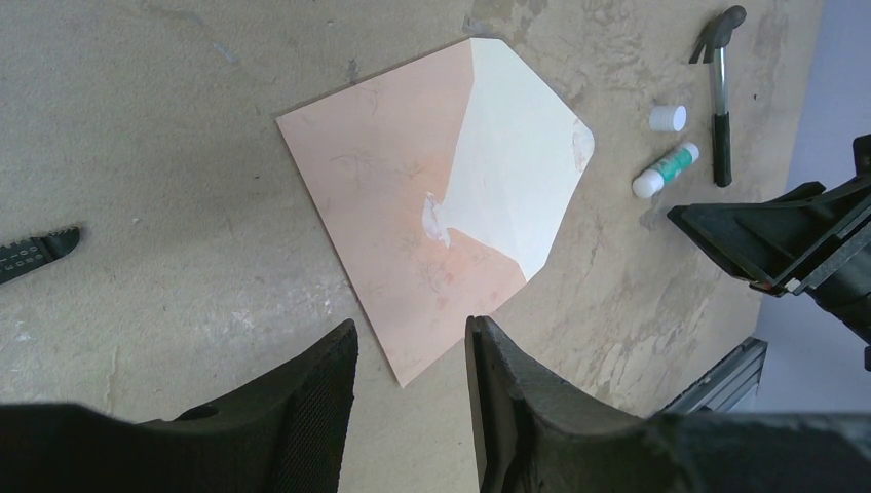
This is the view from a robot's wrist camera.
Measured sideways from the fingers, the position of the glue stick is 19.5 cm to the right.
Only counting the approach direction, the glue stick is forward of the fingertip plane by 20.9 cm.
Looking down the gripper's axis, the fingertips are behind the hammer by 28.9 cm.
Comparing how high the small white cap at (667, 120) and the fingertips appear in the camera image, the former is higher.
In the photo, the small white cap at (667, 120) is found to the right of the gripper.
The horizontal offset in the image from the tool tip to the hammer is 23.4 cm to the right.
